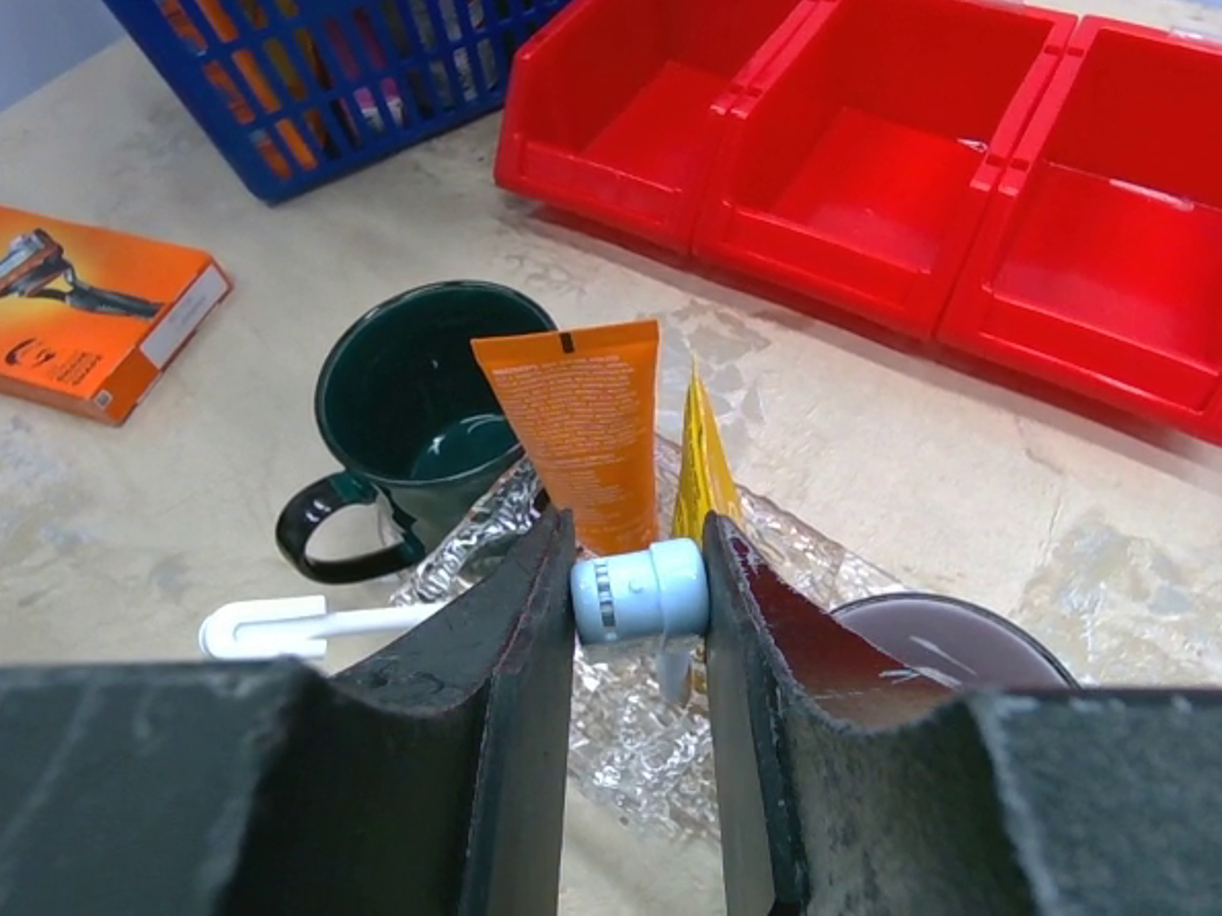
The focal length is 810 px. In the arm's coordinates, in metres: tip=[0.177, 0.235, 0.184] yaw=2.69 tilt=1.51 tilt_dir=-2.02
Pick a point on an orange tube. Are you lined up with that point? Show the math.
Orange tube: pixel (576, 391)
Spot straight below the gripper: (674, 687)
Error right in the image ≈ -0.021 m
Error up in the image ≈ 0.059 m
Image right, in the arm's axes = (cos(yaw), sin(yaw)) = (cos(2.69), sin(2.69)) = (-0.900, 0.436)
Image up, in the arm's axes = (-sin(yaw), cos(yaw)) = (-0.436, -0.900)
Move = error right · image right + error up · image up = -0.021 · (-0.900, 0.436) + 0.059 · (-0.436, -0.900) = (-0.007, -0.062) m
Goal = tip + move = (0.177, 0.235) + (-0.007, -0.062) = (0.170, 0.173) m
Distance to move = √((-0.007)² + (-0.062)²) = 0.062 m
Lined up (within 0.02 m)? 0.062 ≥ 0.02, so no
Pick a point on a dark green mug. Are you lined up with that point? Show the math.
Dark green mug: pixel (411, 422)
Spot straight below the gripper: (674, 687)
Error right in the image ≈ -0.111 m
Error up in the image ≈ 0.130 m
Image right, in the arm's axes = (cos(yaw), sin(yaw)) = (cos(2.69), sin(2.69)) = (-0.900, 0.436)
Image up, in the arm's axes = (-sin(yaw), cos(yaw)) = (-0.436, -0.900)
Move = error right · image right + error up · image up = -0.111 · (-0.900, 0.436) + 0.130 · (-0.436, -0.900) = (0.043, -0.165) m
Goal = tip + move = (0.177, 0.235) + (0.043, -0.165) = (0.220, 0.070) m
Distance to move = √(0.043² + (-0.165)²) = 0.171 m
Lined up (within 0.02 m)? 0.171 ≥ 0.02, so no
